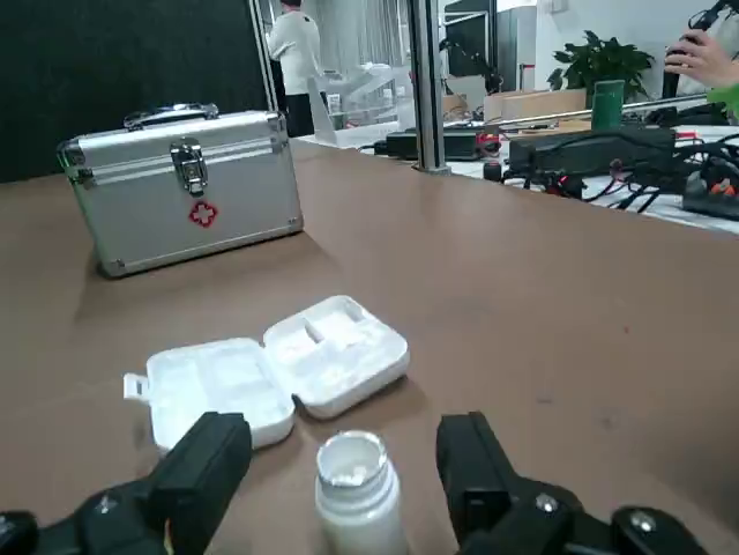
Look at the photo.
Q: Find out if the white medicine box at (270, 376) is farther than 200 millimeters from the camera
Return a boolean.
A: true
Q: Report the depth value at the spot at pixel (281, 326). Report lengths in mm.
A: 341
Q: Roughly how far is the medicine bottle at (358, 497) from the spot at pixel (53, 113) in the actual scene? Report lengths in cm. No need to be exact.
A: 183
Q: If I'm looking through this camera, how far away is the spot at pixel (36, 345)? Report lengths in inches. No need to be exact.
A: 16
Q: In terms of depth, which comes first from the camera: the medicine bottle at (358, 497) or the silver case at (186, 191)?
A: medicine bottle
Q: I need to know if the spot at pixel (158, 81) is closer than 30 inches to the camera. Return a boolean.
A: false
